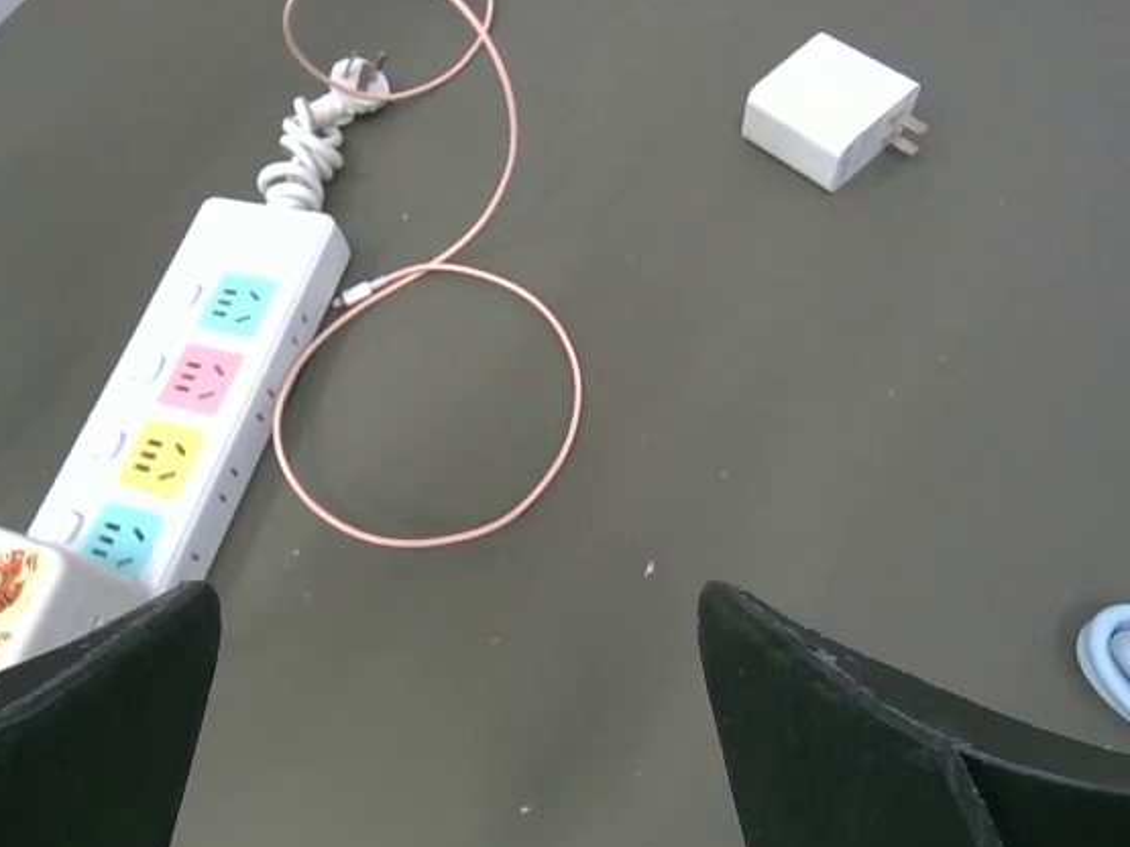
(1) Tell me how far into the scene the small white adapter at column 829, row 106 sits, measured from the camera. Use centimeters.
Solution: approximately 36.6 cm
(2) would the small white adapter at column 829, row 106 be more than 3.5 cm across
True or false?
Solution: true
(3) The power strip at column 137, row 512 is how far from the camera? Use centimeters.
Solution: approximately 34.9 cm
